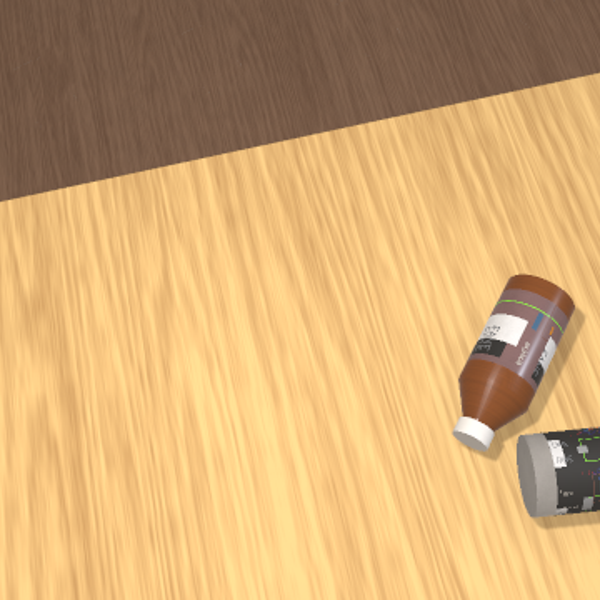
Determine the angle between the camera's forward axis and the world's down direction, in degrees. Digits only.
24
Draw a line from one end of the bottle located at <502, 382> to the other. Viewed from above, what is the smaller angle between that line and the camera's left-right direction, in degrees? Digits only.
60
